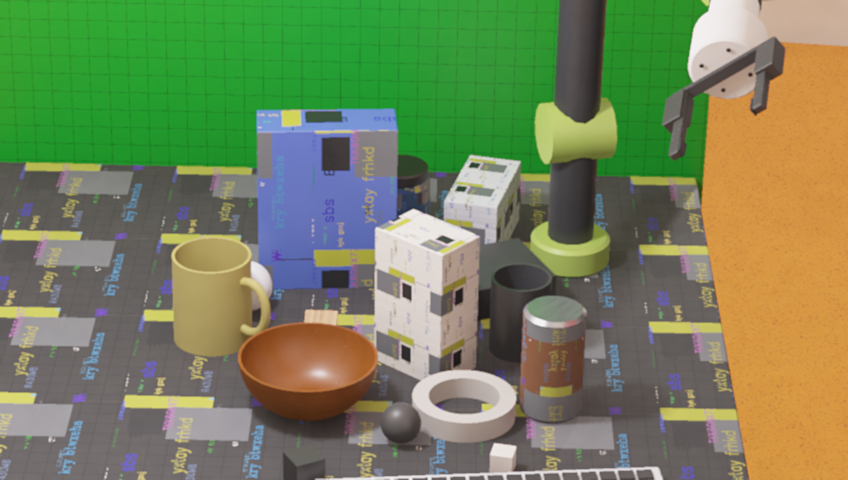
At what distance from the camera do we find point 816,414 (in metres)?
4.019

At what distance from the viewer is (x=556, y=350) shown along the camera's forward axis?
2.738 metres

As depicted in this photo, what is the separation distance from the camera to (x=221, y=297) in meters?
2.866

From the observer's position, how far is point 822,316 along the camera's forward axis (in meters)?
4.297

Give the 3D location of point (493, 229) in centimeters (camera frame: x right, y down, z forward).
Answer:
(8.1, -1.2, 307.2)

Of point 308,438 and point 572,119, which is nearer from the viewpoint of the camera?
point 308,438

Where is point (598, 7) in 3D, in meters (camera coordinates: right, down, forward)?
(0.195, -0.259, 2.941)

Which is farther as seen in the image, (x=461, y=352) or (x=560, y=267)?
(x=560, y=267)

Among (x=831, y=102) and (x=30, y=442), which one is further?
(x=831, y=102)

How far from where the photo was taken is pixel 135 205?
322.4 centimetres

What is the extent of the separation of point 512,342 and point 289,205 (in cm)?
30.9

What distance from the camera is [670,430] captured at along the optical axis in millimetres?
2775

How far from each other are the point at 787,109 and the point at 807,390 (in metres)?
1.065

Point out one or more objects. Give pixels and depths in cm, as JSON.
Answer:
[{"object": "block", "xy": [303, 464], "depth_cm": 264.2}, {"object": "box", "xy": [426, 295], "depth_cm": 280.5}]

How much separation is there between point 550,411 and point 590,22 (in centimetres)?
46.0

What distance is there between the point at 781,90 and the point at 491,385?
2426mm

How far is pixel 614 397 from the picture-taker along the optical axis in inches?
111.57

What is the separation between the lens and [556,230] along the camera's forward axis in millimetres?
3073
